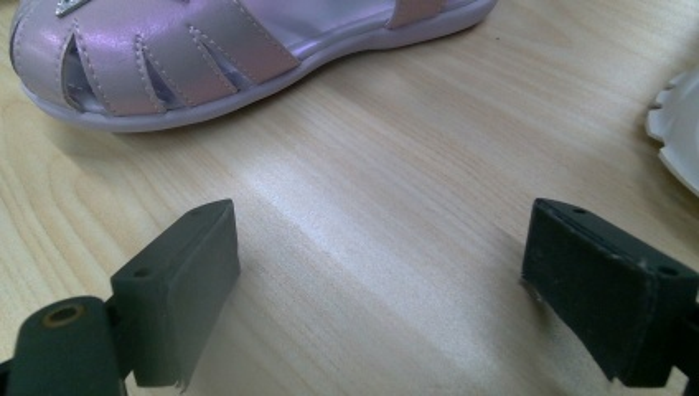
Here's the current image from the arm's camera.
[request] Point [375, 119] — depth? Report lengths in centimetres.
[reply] ~12.8 centimetres.
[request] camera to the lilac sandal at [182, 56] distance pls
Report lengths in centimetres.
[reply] ~10.6 centimetres.
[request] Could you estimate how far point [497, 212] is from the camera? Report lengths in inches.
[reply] ~4.3 inches.
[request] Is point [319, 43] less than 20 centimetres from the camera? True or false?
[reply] True.
